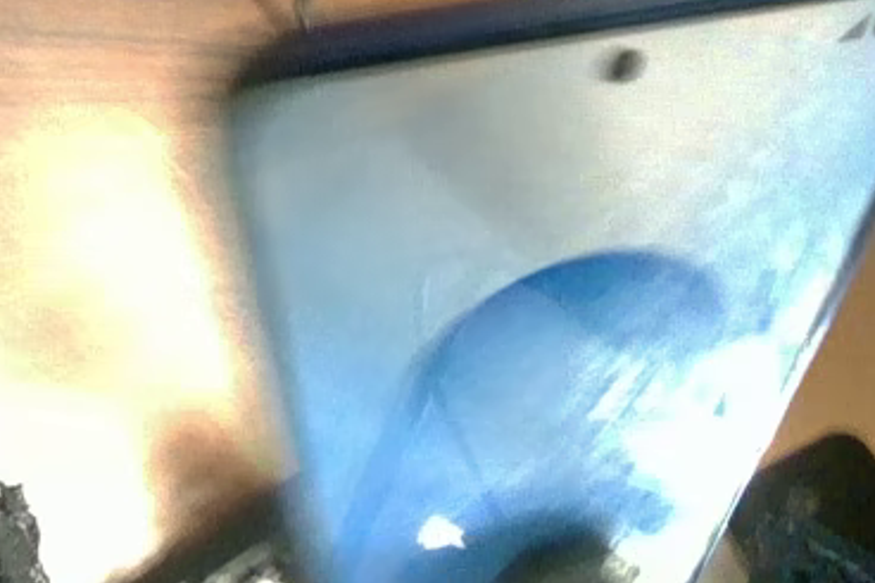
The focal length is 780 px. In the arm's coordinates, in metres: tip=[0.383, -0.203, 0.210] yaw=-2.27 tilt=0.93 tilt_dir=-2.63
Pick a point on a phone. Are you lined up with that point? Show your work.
Phone: at (559, 393)
Spot straight below the gripper: (303, 477)
Error right in the image ≈ 0.032 m
Error up in the image ≈ 0.002 m
Image right, in the arm's axes = (cos(yaw), sin(yaw)) = (cos(-2.27), sin(-2.27)) = (-0.644, -0.765)
Image up, in the arm's axes = (-sin(yaw), cos(yaw)) = (0.765, -0.644)
Move = error right × image right + error up × image up = 0.032 × (-0.644, -0.765) + 0.002 × (0.765, -0.644) = (-0.019, -0.026) m
Goal = tip + move = (0.383, -0.203) + (-0.019, -0.026) = (0.364, -0.229) m
Length of the move = √((-0.019)² + (-0.026)²) = 0.032 m
Lined up (within 0.02 m)? 0.032 ≥ 0.02, so no
